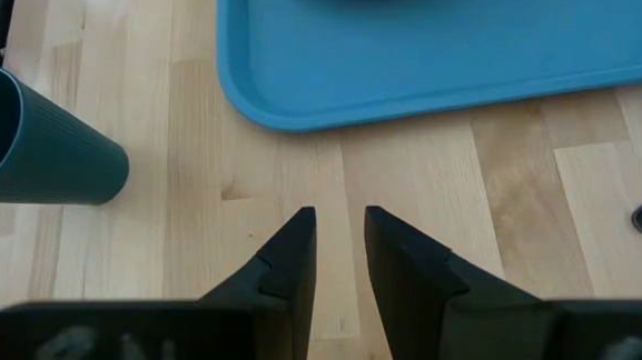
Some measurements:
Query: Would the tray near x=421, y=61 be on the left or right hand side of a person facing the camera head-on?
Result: left
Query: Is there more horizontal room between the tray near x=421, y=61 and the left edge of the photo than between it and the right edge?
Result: yes
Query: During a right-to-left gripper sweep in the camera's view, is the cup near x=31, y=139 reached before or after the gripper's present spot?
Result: after
